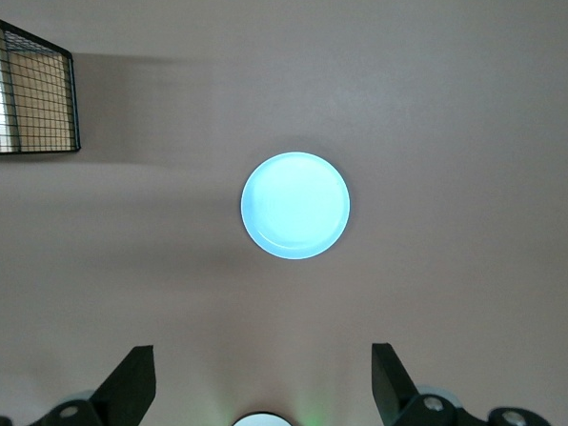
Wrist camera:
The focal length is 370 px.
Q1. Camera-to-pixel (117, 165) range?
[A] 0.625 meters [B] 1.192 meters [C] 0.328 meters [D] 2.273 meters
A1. A

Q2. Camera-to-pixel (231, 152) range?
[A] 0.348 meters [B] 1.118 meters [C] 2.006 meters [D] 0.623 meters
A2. D

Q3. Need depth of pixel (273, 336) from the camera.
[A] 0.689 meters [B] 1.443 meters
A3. A

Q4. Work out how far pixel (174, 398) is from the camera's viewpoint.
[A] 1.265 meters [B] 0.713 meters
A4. B

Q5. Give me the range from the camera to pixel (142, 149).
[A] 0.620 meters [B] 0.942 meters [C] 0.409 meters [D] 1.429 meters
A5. A

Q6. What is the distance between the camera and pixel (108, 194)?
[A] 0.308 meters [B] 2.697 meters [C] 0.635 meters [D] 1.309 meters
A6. C

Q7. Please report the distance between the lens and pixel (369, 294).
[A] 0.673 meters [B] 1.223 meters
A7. A

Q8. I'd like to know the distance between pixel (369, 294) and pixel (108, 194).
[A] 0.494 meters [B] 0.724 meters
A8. A

